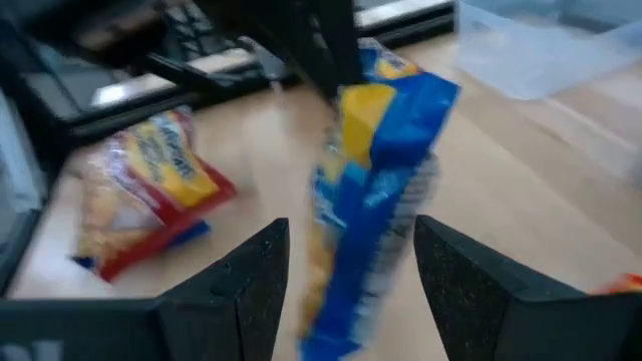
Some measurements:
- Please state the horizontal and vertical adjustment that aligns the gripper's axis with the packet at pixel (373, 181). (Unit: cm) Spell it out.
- Right: zero centimetres, then up: two centimetres
